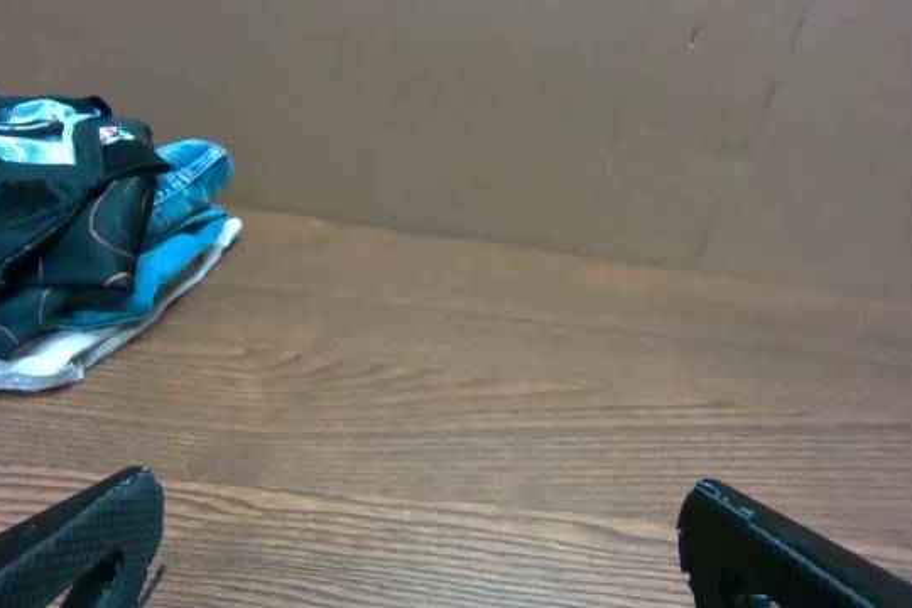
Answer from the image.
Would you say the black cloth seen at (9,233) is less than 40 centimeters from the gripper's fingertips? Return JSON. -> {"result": true}
